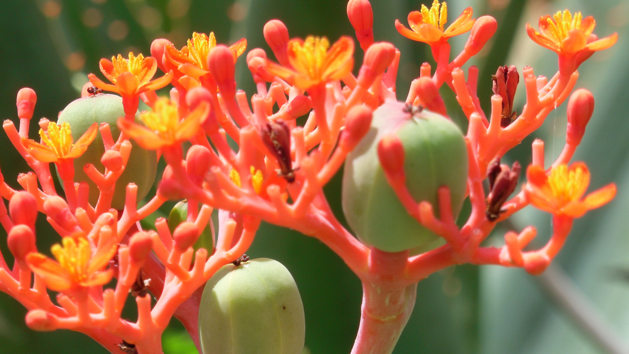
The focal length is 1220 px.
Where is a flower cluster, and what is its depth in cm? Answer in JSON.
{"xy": [260, 176], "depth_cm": 14.2}
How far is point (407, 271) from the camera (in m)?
0.140
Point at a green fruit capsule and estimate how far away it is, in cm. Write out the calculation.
Position in the image: (421, 177)
Edges: (369, 244), (437, 114)
Size in the image = sqrt((437 - 369)^2 + (244 - 114)^2) = 147 px
Real size ≈ 1.6 cm
Distance = focal length * real size / size in the image = 1220 * 1.6 / 147 = 13.3 cm
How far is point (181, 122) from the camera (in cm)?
13.4
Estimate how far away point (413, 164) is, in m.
0.131
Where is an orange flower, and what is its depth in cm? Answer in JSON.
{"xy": [565, 190], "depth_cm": 13.2}
